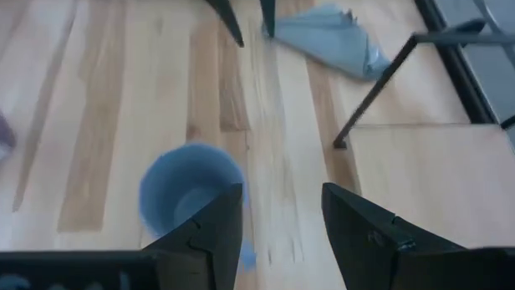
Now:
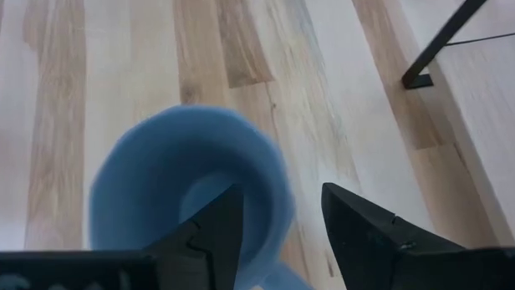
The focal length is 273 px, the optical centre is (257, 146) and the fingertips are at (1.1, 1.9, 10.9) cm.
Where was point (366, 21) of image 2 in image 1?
[316, 99]
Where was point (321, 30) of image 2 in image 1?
[286, 100]
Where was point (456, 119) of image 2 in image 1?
[355, 175]
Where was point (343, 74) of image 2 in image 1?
[296, 133]
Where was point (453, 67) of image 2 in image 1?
[357, 142]
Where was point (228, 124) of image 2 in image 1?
[220, 157]
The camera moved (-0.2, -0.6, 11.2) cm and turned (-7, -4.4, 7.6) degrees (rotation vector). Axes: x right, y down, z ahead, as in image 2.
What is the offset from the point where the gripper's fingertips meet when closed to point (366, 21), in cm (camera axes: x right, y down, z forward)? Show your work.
Match in image 1: (316, 99)
Lens distortion: small
Corrected for the turn = (316, 99) rotated by (7, 4.4, -7.6) degrees = (331, 53)
Shift in x = 331 - 366 = -35 px
Pixels from centre = 331 - 257 = 74 px
Depth = (focal length * move right - pixels from centre * move ahead) / shift = (273 * (-0.2) - 74 * 11.2) / (-35) = (-54.6 - 828.8) / (-35) = -883.4 / (-35) = 25.2 cm
Right of the camera ≈ 10.2 cm
Down from the camera ≈ -11.7 cm
From the fingertips = (right, down, depth) - fingertips = (10.2, -11.7, 25.2) - (1.1, 1.9, 10.9) = (9.1, -13.6, 14.3) cm
Would closing now pinch that exact spot? no
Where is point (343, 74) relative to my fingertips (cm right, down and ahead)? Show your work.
Match in image 1: (296, 133)
Lens distortion: small
Corrected for the turn = (296, 133) rotated by (7, 4.4, -7.6) degrees = (314, 92)
Shift in x = 314 - 343 = -29 px
Pixels from centre = 314 - 257 = 57 px
Depth = (focal length * move right - pixels from centre * move ahead) / shift = (273 * (-0.2) - 57 * 11.2) / (-29) = (-54.6 - 638.4) / (-29) = -693 / (-29) = 23.9 cm
Right of the camera = (x - centre x) * depth / focal length = (343 - 257) * 23.9 / 273 = 7.5 cm
Down from the camera = (y - centre y) * depth / focal length = (74 - 146) * 23.9 / 273 = -6.3 cm
From the fingertips = (right, down, depth) - fingertips = (7.5, -6.3, 23.9) - (1.1, 1.9, 10.9) = (6.4, -8.2, 13.0) cm
Would closing now pinch that exact spot? no
